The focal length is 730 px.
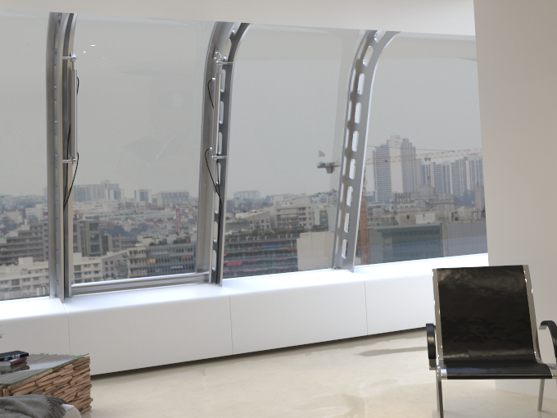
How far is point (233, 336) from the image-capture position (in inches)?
275

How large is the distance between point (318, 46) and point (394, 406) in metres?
3.66

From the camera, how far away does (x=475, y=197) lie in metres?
8.76

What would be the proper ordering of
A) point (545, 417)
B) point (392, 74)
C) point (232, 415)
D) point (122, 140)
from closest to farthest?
point (545, 417)
point (232, 415)
point (122, 140)
point (392, 74)

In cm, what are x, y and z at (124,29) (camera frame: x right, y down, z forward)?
(-134, -155, 627)

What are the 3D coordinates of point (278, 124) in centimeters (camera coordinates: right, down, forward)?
(0, -85, 735)

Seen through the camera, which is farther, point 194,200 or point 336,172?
point 336,172

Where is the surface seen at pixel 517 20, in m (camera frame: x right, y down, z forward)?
(1.67, -1.32, 5.18)

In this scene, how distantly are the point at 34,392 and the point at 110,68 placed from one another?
3.00 metres

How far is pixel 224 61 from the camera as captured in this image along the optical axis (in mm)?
6761

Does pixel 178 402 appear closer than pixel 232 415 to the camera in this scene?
No

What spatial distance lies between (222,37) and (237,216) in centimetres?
184

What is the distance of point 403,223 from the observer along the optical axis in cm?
838

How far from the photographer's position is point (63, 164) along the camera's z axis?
6.44 m

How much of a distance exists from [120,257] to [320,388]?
2416 mm

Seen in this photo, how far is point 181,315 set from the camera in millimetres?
6754

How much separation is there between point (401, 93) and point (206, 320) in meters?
3.23

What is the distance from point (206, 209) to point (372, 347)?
214 centimetres

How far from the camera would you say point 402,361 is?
656cm

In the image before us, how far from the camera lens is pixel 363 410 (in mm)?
5040

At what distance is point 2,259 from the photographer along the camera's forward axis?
644cm

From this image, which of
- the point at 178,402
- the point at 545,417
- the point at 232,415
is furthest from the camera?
the point at 178,402
